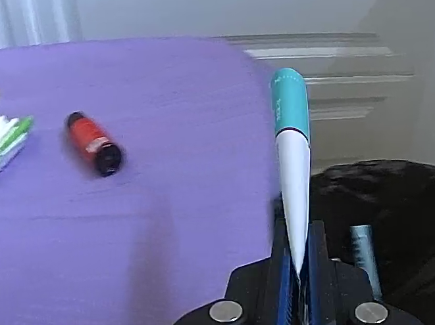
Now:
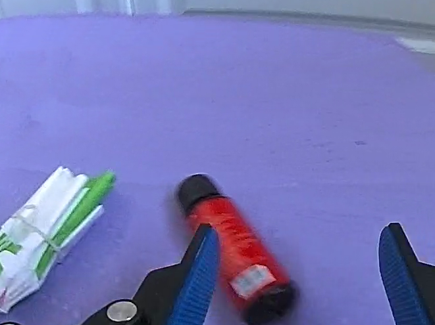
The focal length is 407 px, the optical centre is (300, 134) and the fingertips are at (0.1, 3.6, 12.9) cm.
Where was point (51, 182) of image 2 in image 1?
out of view
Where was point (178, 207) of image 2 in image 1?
[66, 135]
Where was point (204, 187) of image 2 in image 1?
[78, 117]
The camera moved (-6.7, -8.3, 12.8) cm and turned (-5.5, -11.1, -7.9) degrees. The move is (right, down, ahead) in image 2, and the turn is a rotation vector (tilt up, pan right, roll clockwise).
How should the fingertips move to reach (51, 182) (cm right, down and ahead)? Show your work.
Same point in image 1: out of view, so can't triangulate
Depth by eye ~ 15.8 cm
Right of the camera ~ -11.3 cm
Down from the camera ~ 2.2 cm
Offset = (right, down, depth) - fingertips = (-11.3, 2.2, 15.8) - (0.1, 3.6, 12.9) = (-11.4, -1.4, 2.9) cm
Would the fingertips close on that exact spot? no
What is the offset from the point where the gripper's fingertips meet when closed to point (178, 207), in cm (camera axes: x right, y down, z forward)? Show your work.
Same point in image 1: (66, 135)
Lens distortion: noticeable, but triangulation still works here
Corrected for the turn = (66, 135) rotated by (5.5, 11.1, 7.9) degrees = (164, 73)
Disparity in y = 73 - 207 = -134 px
Pixels from centre = 73 - 134 = -61 px
Depth = (focal length * move down - pixels from centre * move ahead) / disparity = (407 * (-8.3) - (-61) * 12.8) / (-134) = (-3378.1 - (-780.8)) / (-134) = -2597.3 / (-134) = 19.4 cm
Right of the camera ~ -6.1 cm
Down from the camera ~ 3.6 cm
Offset = (right, down, depth) - fingertips = (-6.1, 3.6, 19.4) - (0.1, 3.6, 12.9) = (-6.2, 0.0, 6.5) cm
Would the fingertips close on that exact spot? no
